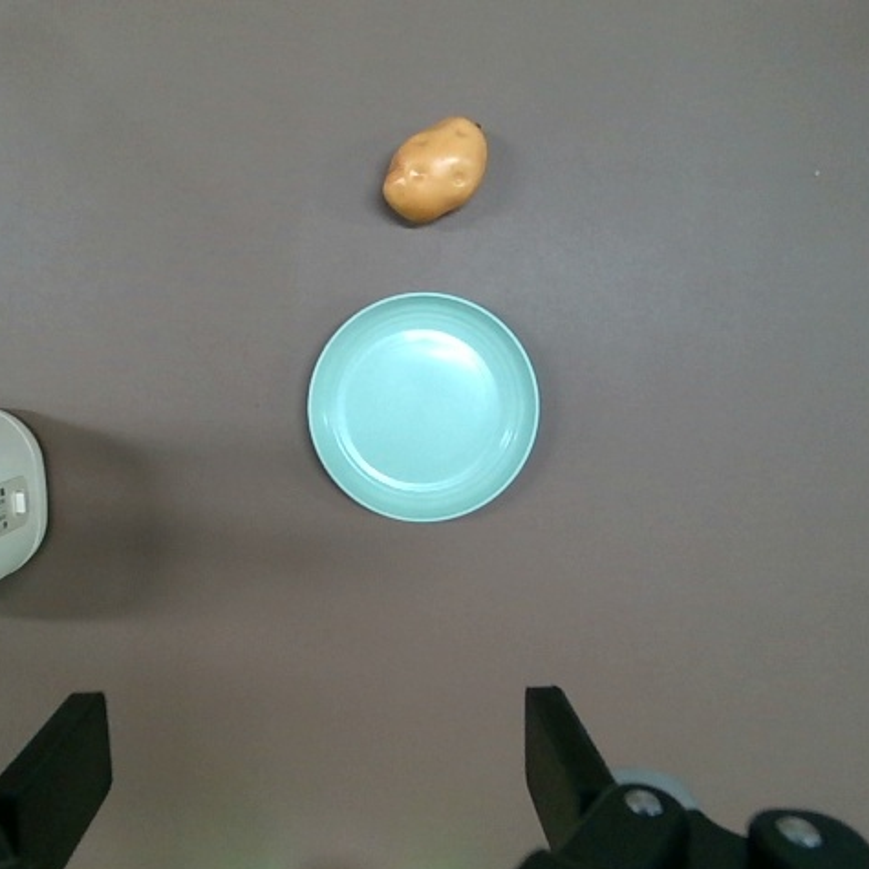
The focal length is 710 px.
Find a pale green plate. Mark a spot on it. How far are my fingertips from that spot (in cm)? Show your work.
Where the fingertips would meet: pixel (324, 682), depth ≈ 15.5 cm
Pale green plate: pixel (423, 397), depth ≈ 62.2 cm
Forward = object depth - fingertip depth = 62.2 - 15.5 = 46.7 cm
Right of the fingertips ≈ 5.8 cm
Down from the fingertips ≈ -9.1 cm
Straight-line distance = √(forward² + right² + down²) = √(46.7² + 5.8² + (-9.1)²) = 47.9 cm
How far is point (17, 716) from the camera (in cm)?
69.0
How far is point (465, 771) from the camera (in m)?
0.673
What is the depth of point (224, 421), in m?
0.642
